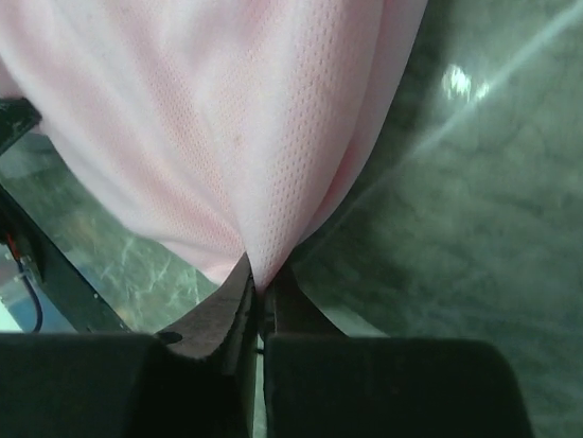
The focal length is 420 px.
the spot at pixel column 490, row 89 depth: 8.5 cm
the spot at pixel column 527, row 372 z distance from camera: 10.8 cm
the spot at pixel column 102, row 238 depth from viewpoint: 28.5 cm
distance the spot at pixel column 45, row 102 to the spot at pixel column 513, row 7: 20.1 cm
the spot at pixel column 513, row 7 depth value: 7.6 cm
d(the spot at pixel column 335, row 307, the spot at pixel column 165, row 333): 8.2 cm
